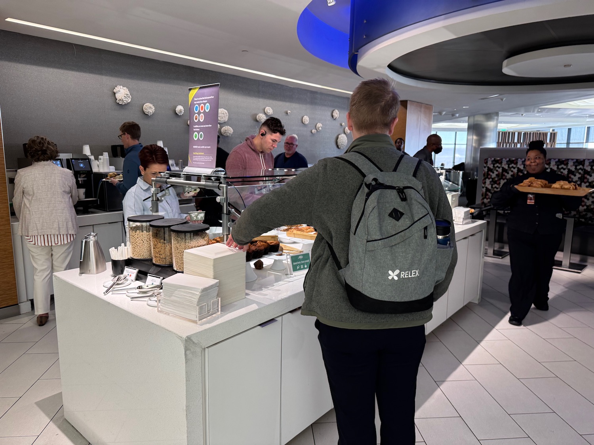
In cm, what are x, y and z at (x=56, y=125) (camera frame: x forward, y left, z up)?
(496, 295, 119)

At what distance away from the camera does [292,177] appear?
2.48 metres

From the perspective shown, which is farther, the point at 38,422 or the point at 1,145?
the point at 1,145

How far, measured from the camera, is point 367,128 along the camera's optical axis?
146 cm

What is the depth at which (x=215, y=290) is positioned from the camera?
5.42 feet

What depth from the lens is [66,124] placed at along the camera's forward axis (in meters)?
5.05

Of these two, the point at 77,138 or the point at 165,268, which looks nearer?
the point at 165,268

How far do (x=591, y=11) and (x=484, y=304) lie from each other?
2.94 m

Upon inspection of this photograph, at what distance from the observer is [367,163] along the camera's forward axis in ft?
4.54

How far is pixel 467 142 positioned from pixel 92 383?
1434 centimetres

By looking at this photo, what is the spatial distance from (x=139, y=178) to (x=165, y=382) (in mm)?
1693

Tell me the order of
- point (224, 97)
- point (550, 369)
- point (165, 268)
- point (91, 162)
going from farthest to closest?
point (224, 97)
point (91, 162)
point (550, 369)
point (165, 268)

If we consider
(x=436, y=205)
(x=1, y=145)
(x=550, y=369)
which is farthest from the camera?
(x=1, y=145)

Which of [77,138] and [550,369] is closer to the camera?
[550,369]

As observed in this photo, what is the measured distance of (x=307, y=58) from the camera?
5.66 m

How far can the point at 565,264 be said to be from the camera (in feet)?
19.1

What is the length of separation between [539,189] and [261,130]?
2.56 metres

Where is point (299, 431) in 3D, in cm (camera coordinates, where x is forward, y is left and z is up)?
(211, -1, -108)

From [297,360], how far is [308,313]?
593 mm

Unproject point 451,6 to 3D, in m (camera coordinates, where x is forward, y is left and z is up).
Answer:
(2.82, -1.07, 1.50)

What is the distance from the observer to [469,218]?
417 centimetres

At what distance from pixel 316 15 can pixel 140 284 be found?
160 inches

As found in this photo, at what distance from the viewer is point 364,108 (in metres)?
1.44
